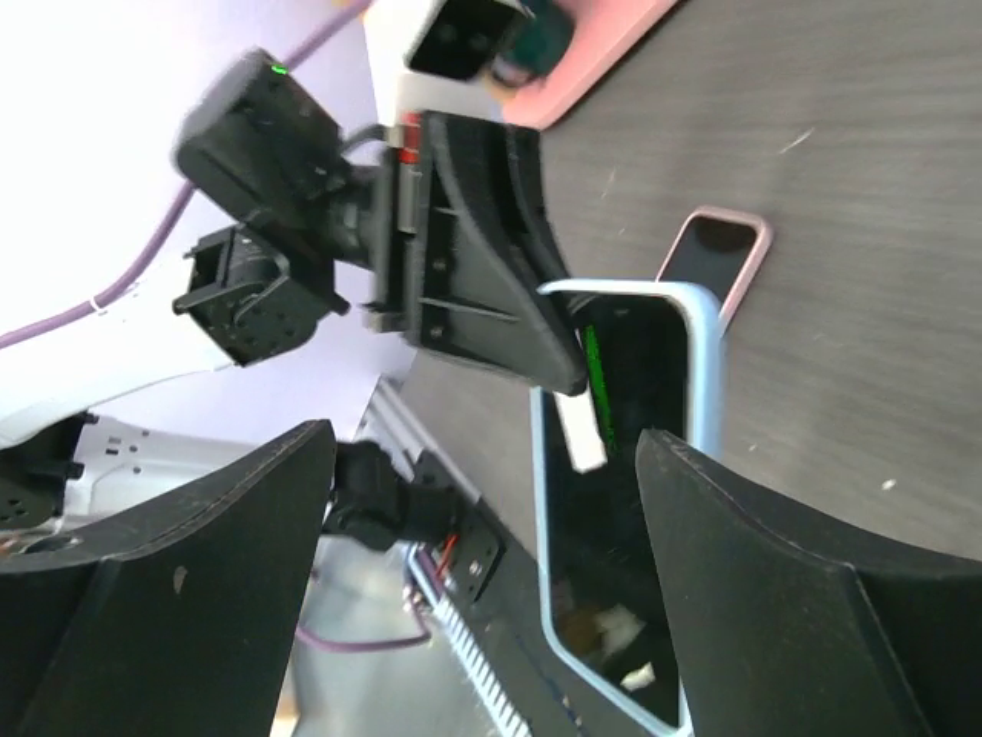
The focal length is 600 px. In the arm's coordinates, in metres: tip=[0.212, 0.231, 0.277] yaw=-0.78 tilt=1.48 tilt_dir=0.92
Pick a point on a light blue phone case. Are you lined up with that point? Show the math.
Light blue phone case: at (694, 300)
Spot straight below the gripper: (925, 575)
Error right in the picture ~ 0.032 m, after correcting for the viewing angle (in raw pixels, the point is left of the landing spot)
Error up in the picture ~ 0.050 m
Picture right, in the arm's axes = (cos(yaw), sin(yaw)) = (cos(-0.78), sin(-0.78)) = (0.711, -0.703)
Picture up, in the arm's axes = (-sin(yaw), cos(yaw)) = (0.703, 0.711)
Move = error right * picture right + error up * picture up = 0.032 * (0.711, -0.703) + 0.050 * (0.703, 0.711) = (0.058, 0.013) m
Goal = tip + move = (0.212, 0.231) + (0.058, 0.013) = (0.270, 0.244) m
Length of the move = sqrt(0.058**2 + 0.013**2) = 0.059 m
Lined up (within 0.02 m)? 0.059 >= 0.02, so no
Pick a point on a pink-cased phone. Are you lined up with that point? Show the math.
Pink-cased phone: at (714, 214)
Spot straight below the gripper: (925, 575)
Error right in the picture ~ -0.048 m
Error up in the picture ~ 0.262 m
Picture right, in the arm's axes = (cos(yaw), sin(yaw)) = (cos(-0.78), sin(-0.78)) = (0.711, -0.703)
Picture up, in the arm's axes = (-sin(yaw), cos(yaw)) = (0.703, 0.711)
Move = error right * picture right + error up * picture up = -0.048 * (0.711, -0.703) + 0.262 * (0.703, 0.711) = (0.150, 0.220) m
Goal = tip + move = (0.212, 0.231) + (0.150, 0.220) = (0.362, 0.451) m
Length of the move = sqrt(0.150**2 + 0.220**2) = 0.266 m
Lined up (within 0.02 m)? 0.266 >= 0.02, so no
